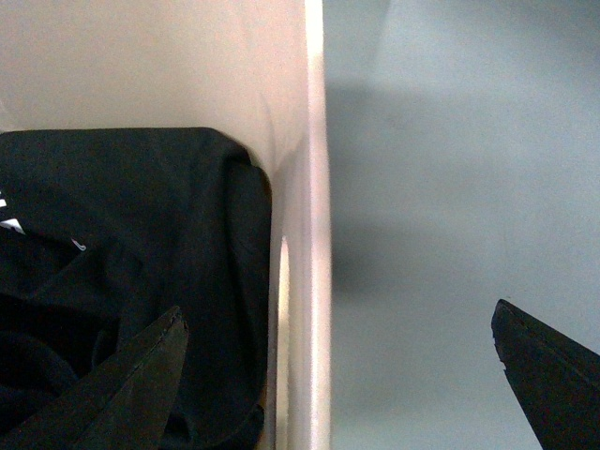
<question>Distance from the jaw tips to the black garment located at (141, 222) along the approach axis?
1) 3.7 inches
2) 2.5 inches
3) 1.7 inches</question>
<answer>1)</answer>
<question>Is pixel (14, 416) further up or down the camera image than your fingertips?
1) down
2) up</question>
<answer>1)</answer>
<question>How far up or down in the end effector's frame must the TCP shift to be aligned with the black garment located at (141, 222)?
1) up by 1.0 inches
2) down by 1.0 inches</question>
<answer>2)</answer>
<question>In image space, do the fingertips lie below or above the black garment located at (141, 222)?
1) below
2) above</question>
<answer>1)</answer>
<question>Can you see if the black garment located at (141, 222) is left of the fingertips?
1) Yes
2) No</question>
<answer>1)</answer>
